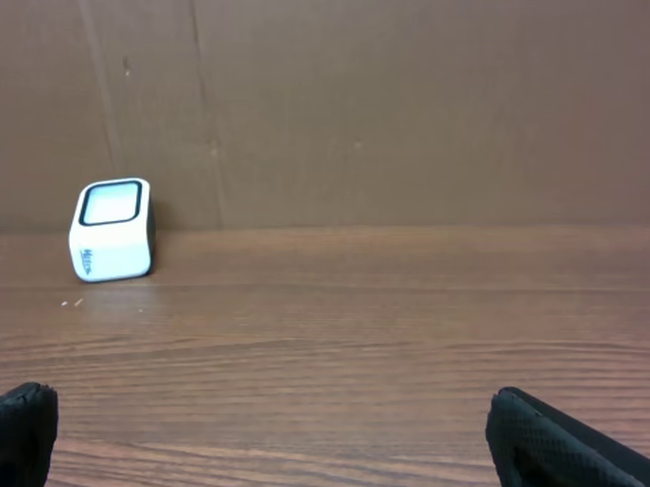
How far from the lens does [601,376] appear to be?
1.203 ft

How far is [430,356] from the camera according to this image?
0.388 m

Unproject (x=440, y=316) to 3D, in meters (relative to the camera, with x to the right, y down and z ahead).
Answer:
(0.107, 0.069, 0.440)

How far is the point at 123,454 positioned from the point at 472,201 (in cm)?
50.0

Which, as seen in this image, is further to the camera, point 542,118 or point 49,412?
point 542,118

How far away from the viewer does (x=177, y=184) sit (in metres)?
0.617

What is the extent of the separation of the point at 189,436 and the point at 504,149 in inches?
19.21

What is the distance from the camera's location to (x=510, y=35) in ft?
1.737

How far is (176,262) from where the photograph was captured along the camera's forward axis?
55.2 centimetres

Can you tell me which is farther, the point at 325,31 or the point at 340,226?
the point at 340,226

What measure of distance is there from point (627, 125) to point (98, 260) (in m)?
0.637

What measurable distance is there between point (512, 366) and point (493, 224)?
289mm

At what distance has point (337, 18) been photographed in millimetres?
524

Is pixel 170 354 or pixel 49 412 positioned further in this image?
pixel 170 354

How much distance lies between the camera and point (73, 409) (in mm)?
332

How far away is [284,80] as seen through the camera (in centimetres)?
55.3

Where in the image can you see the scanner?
(113, 227)

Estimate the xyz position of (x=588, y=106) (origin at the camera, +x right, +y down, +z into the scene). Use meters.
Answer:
(0.304, -0.160, 0.560)
